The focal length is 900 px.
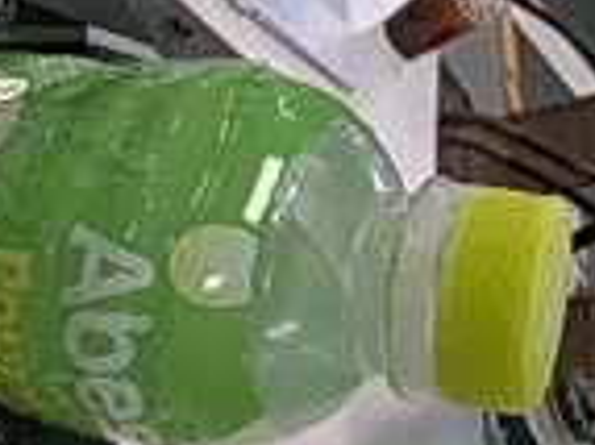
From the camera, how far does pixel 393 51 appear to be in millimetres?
1068

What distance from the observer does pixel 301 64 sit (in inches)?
35.16

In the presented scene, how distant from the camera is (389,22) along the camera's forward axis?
42.42 inches

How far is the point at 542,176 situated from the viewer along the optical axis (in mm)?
1562
